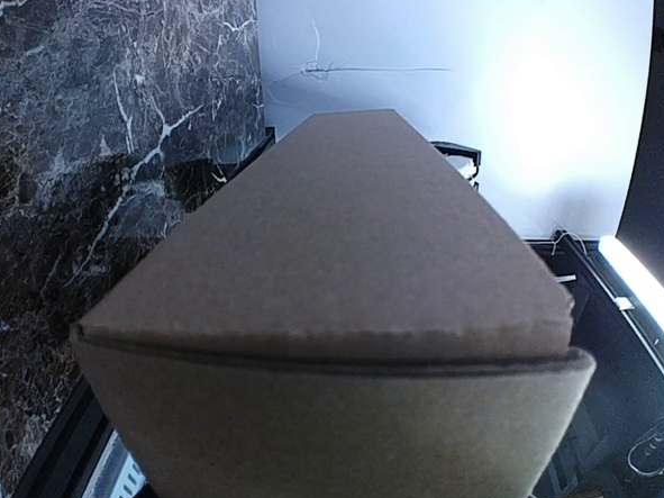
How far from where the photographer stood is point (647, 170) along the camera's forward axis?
94.3 cm

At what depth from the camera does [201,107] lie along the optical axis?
16.59 inches

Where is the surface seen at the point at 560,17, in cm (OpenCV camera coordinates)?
(50.8, -50.8, 64.2)

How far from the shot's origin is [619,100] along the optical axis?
716 millimetres

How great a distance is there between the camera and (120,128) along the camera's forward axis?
0.859 feet

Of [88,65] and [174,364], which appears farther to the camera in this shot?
[88,65]

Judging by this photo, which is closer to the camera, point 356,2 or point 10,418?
point 10,418

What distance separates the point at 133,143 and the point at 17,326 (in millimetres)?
178

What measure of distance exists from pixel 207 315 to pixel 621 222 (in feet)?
3.880

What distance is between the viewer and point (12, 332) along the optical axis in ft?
0.513

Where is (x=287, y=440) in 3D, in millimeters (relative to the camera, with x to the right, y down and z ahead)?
(-6, 25, 47)

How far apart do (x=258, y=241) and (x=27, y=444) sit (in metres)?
0.215

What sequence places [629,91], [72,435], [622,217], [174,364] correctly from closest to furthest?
[174,364], [72,435], [629,91], [622,217]

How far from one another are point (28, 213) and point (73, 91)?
0.289ft

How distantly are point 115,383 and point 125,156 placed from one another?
0.280 m

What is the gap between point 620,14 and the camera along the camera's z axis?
24.13 inches

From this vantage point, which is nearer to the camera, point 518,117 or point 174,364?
point 174,364

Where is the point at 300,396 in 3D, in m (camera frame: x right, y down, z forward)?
(-0.004, 0.018, 0.044)

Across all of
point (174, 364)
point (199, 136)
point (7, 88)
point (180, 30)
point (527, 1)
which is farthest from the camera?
point (527, 1)

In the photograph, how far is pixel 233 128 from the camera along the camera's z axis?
0.540 metres

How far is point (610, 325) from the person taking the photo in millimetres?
655

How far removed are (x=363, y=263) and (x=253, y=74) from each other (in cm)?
67.2

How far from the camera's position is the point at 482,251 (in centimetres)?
5.9
